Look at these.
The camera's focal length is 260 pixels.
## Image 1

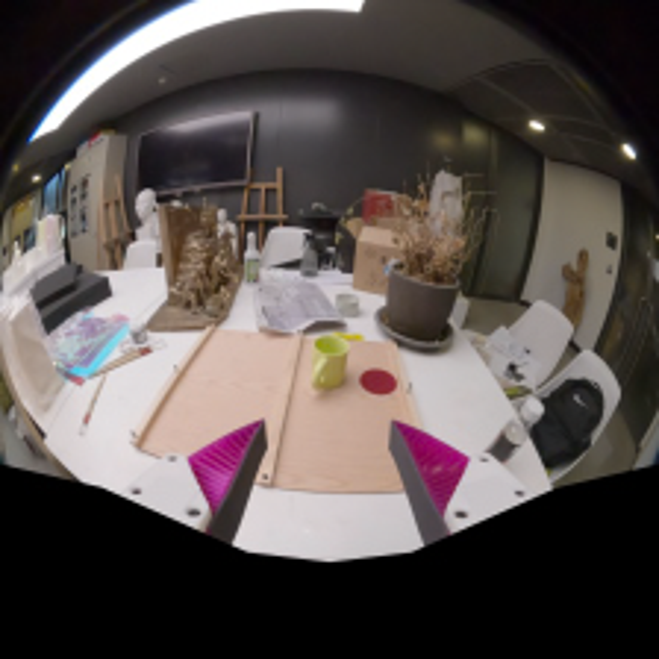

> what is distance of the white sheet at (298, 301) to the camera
92.6 cm
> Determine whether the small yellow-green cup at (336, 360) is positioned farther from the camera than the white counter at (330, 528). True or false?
true
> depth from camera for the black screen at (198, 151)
191.1 cm
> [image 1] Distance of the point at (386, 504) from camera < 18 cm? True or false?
false
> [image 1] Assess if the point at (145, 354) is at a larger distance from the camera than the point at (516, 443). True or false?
true
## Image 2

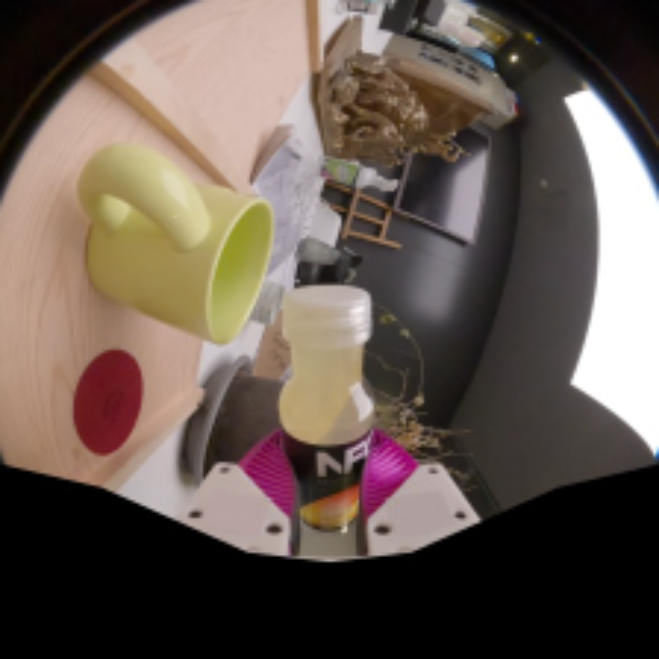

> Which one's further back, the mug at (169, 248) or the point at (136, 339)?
the point at (136, 339)
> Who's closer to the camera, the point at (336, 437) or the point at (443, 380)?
the point at (336, 437)
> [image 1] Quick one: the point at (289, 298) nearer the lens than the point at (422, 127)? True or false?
true
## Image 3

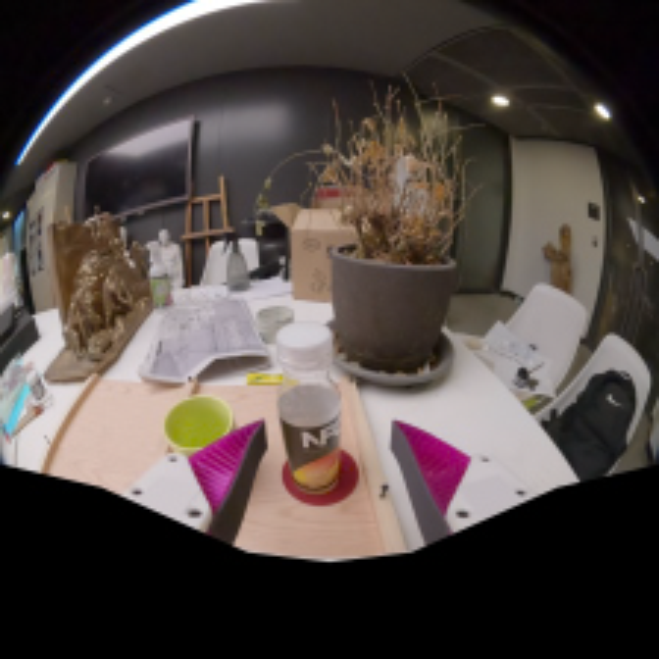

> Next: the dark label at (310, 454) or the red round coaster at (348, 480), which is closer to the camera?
the dark label
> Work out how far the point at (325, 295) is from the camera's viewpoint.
75.8 cm
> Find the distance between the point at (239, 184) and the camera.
198.3 cm
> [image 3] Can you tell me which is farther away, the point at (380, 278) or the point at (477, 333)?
the point at (477, 333)
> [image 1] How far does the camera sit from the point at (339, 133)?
206.9 cm
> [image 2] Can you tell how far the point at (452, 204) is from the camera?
210.5 cm
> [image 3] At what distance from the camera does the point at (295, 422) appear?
18.7 cm
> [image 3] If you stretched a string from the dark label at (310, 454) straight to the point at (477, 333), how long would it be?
249.9 cm
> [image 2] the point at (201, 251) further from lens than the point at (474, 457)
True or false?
false
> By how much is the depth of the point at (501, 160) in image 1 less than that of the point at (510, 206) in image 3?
44.1 cm
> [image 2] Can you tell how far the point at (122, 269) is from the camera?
8.8 cm
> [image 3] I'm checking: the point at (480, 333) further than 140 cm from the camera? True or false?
true
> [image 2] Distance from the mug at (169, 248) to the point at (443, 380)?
292.9 cm
